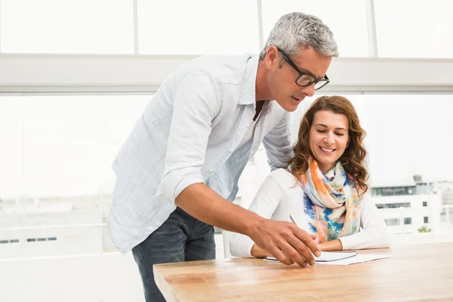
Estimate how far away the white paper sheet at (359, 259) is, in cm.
125.1
